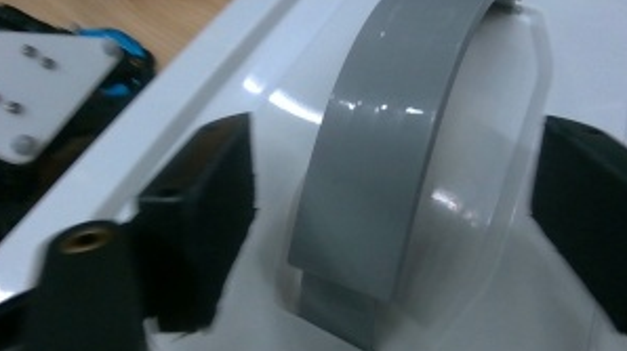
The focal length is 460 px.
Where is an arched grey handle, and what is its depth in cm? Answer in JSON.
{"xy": [367, 173], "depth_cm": 9.6}
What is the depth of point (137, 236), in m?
0.068
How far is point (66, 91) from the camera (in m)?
0.167
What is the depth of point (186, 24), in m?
0.356
